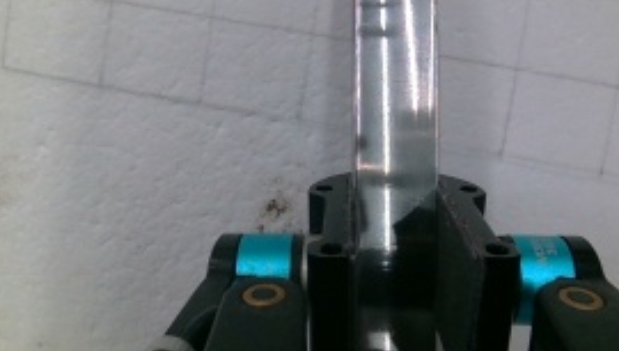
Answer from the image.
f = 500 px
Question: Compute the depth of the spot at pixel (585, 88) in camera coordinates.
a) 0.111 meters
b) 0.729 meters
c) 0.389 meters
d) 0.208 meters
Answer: a

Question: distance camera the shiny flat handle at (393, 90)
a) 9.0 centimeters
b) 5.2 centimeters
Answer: a

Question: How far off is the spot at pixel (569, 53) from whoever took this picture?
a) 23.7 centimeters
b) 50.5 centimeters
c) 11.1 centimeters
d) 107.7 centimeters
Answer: c

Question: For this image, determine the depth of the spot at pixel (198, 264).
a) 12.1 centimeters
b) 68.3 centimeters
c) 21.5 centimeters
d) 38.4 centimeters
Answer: a

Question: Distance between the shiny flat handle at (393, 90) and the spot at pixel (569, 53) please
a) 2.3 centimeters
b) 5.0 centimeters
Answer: b

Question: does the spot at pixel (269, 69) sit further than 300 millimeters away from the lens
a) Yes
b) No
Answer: b

